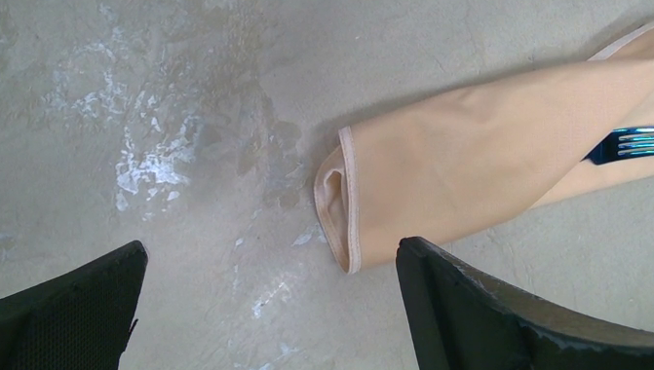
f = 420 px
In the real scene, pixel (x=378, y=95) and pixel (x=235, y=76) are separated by 9.3 centimetres, point to point.
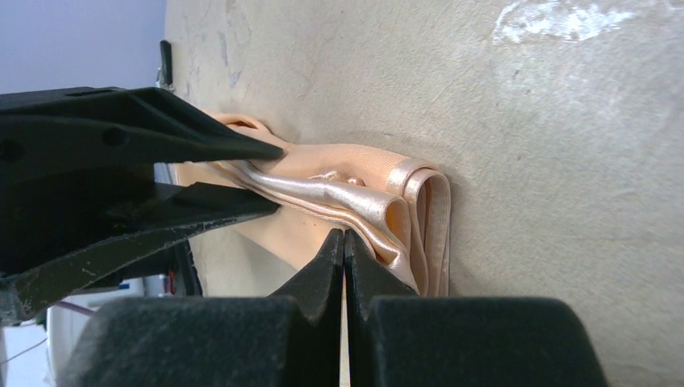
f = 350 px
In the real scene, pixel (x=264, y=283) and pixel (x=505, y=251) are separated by 19.1 centimetres, point to point.
